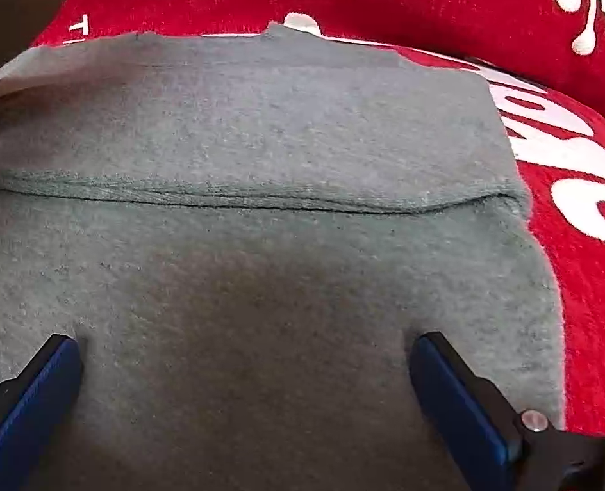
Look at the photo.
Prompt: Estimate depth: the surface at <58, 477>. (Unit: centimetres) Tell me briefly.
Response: About 8.1 cm from the camera.

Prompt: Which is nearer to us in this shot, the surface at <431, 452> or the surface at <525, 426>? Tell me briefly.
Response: Closer: the surface at <525, 426>

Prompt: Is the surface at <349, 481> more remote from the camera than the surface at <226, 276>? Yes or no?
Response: No

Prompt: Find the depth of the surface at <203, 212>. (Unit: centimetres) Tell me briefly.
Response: That's 14.7 cm.

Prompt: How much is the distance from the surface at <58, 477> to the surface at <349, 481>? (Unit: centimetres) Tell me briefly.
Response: ~8.0 cm

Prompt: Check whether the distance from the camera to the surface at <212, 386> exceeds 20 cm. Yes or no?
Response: No

